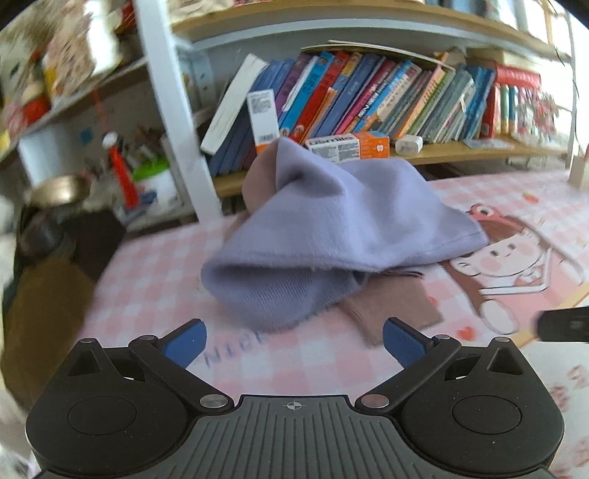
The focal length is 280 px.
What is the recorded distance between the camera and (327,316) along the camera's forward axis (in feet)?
0.830

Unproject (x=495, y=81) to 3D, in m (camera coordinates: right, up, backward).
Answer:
(0.465, 0.402, -0.417)

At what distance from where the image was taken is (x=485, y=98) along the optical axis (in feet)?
1.407

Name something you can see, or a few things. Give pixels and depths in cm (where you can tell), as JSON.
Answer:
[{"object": "metal bowl", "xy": [59, 190]}, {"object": "white shelf post", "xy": [173, 111], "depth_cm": 33.3}, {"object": "lilac knit garment", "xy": [331, 236], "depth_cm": 21.5}, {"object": "pink checked tablecloth", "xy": [155, 273], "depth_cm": 35.3}, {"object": "brown-mauve ribbed cuff", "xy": [390, 310], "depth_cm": 23.8}]

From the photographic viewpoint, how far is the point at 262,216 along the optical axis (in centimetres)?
24.3

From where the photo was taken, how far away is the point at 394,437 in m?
0.046

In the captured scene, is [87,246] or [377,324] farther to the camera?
[87,246]

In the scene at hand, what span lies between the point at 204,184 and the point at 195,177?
18 millimetres

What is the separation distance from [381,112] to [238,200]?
32.2 centimetres

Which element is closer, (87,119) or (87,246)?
(87,246)

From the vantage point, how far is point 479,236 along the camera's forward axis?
278 millimetres

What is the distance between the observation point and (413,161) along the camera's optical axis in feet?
1.473

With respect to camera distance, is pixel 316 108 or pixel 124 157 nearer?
pixel 316 108

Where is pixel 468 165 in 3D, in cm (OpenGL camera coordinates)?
(46.2, 23.6, -60.2)

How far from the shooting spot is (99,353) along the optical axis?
0.071 meters

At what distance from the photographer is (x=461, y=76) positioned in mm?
411

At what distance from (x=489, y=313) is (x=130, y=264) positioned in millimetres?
485

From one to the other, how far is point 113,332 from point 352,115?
509mm
